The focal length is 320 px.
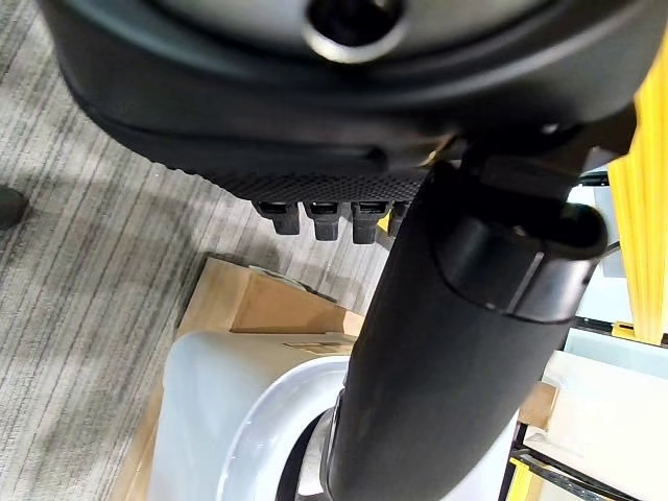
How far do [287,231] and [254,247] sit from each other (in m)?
0.490

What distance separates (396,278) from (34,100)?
0.586 m

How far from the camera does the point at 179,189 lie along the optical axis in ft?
1.755

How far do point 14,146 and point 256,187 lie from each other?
1.753 feet

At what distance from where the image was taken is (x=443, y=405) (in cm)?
7.5

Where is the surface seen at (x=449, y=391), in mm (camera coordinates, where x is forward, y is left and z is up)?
(73, -23, -30)

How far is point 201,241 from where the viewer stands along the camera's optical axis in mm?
573

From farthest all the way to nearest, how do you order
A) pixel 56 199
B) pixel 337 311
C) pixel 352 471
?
pixel 337 311
pixel 56 199
pixel 352 471

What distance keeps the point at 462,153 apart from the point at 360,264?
795mm

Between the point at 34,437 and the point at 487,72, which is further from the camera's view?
the point at 34,437

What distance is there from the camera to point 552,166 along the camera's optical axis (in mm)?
58

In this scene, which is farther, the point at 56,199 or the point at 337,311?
the point at 337,311

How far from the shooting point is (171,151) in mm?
62

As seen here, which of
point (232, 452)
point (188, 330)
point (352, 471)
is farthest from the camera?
point (188, 330)

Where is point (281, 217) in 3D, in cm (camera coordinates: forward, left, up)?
(15.8, 3.4, 2.3)

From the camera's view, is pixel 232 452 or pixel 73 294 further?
pixel 73 294

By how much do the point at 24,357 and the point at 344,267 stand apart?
0.605 metres

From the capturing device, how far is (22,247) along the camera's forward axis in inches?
16.65

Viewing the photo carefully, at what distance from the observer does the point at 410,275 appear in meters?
0.070

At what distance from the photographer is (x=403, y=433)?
0.081m

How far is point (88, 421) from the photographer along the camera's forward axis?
19.67 inches

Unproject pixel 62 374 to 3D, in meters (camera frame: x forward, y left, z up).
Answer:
(0.471, 0.433, -0.166)

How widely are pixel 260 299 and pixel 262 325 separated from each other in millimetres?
44
